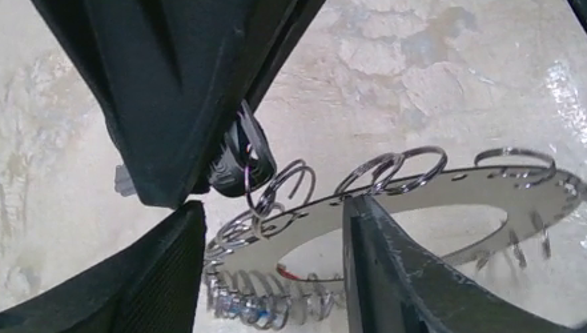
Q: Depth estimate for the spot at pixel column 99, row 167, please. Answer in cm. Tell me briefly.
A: Looks like 37.2 centimeters.
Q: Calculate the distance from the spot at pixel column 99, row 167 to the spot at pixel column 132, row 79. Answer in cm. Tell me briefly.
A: roughly 27.0 centimeters
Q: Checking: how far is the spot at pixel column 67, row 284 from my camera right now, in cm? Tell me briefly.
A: Roughly 9.4 centimeters from the viewpoint.
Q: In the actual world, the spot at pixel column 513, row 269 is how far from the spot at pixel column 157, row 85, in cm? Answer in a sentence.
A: My estimate is 21.7 centimeters.
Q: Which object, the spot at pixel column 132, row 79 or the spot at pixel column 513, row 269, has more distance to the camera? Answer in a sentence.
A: I'd go with the spot at pixel column 513, row 269.
